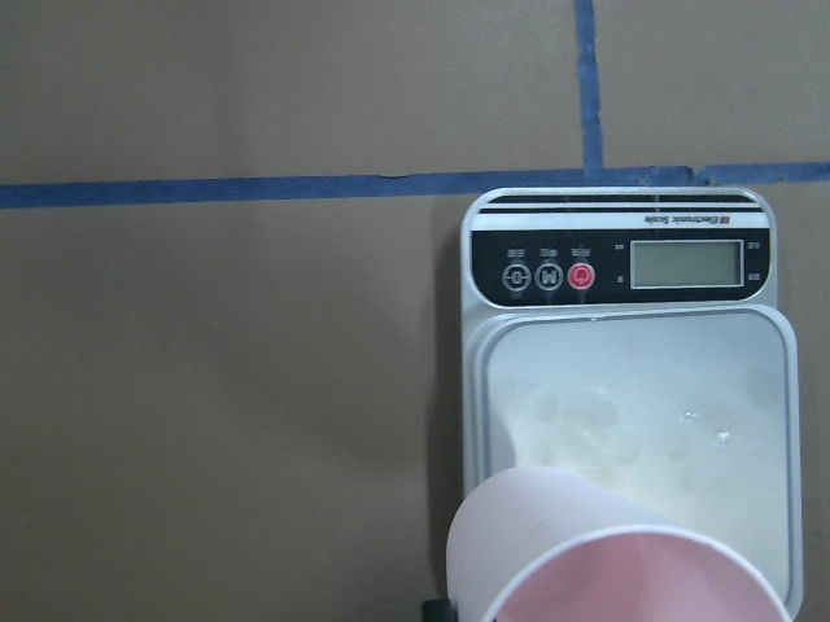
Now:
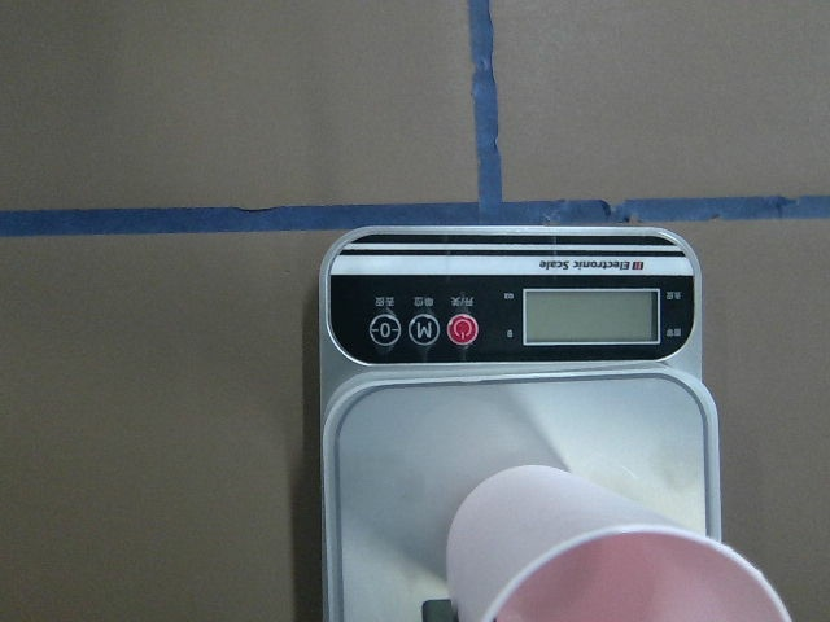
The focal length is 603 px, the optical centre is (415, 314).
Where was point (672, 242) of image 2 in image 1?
[752, 200]
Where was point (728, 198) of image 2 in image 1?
[791, 165]
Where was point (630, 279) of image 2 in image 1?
[719, 231]
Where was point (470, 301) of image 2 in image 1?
[587, 251]
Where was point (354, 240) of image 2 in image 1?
[490, 200]
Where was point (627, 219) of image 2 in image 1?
[707, 182]
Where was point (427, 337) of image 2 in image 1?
[551, 283]
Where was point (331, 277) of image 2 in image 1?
[472, 233]
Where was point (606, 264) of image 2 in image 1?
[699, 219]
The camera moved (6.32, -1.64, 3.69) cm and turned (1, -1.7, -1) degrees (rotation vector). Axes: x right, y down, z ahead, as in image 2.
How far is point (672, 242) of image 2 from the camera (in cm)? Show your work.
Same point in image 1: (752, 200)
Lens distortion: small
Without the rotation = (752, 200) rotated by (-1, 1.7, 1) degrees = (777, 215)
Disparity in x = 777 - 672 = 105 px
Pixels from centre = 777 - 415 = 362 px
Depth = (focal length × move right - pixels from centre × move ahead) / disparity = (603 × 6.32 - 362 × 3.69) / 105 = (3810.96 - 1335.78) / 105 = 2475.18 / 105 = 23.6 cm
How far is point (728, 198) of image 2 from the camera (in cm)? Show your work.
Same point in image 1: (791, 165)
Lens distortion: small
Without the rotation = (791, 165) rotated by (-1, 1.7, 1) degrees = (817, 180)
Disparity in x = 817 - 728 = 89 px
Pixels from centre = 817 - 415 = 402 px
Depth = (focal length × move right - pixels from centre × move ahead) / disparity = (603 × 6.32 - 402 × 3.69) / 89 = (3810.96 - 1483.38) / 89 = 2327.58 / 89 = 26.2 cm
